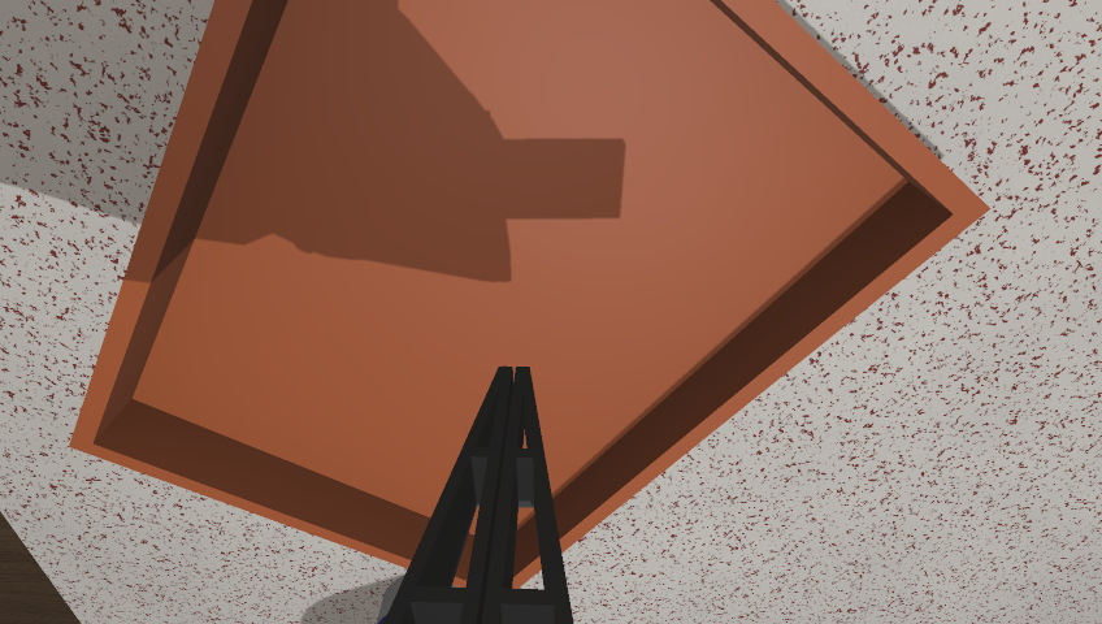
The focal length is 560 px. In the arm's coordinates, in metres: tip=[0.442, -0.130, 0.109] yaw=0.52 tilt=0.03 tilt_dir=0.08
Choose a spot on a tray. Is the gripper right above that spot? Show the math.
Tray: at (490, 241)
Going straight down, the gripper lands at: (522, 284)
Offset right in the picture ≈ -0.008 m
Offset up in the picture ≈ 0.014 m
Picture right, in the arm's axes = (cos(yaw), sin(yaw)) = (cos(0.52), sin(0.52)) = (0.868, 0.497)
Picture up, in the arm's axes = (-sin(yaw), cos(yaw)) = (-0.497, 0.868)
Move = offset right · picture right + offset up · picture up = -0.008 · (0.868, 0.497) + 0.014 · (-0.497, 0.868) = (-0.014, 0.008) m
Goal = tip + move = (0.442, -0.130) + (-0.014, 0.008) = (0.428, -0.122) m
Distance to move = √((-0.014)² + 0.008²) = 0.016 m
Lined up (within 0.02 m)? 0.016 < 0.02, so yes
